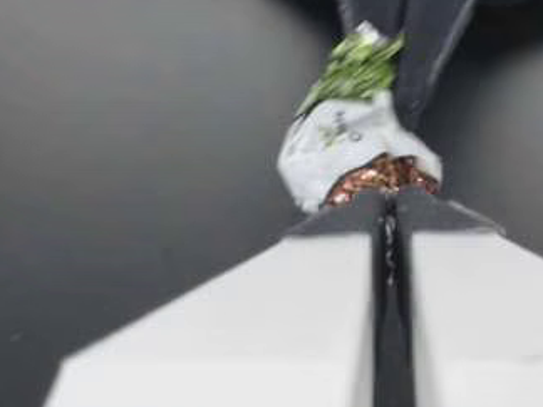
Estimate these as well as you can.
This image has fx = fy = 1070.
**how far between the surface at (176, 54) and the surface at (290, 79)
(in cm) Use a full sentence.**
The vector from the surface at (176, 54) to the surface at (290, 79) has a length of 5.7cm.

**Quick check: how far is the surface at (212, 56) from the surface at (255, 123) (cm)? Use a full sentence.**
From the surface at (212, 56) to the surface at (255, 123) it is 5.6cm.

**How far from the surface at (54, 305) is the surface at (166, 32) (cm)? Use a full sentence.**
The distance from the surface at (166, 32) to the surface at (54, 305) is 18.4cm.

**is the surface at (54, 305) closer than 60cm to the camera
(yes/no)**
yes

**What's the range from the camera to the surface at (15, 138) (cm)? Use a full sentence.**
From the lens, the surface at (15, 138) is about 47.6cm away.

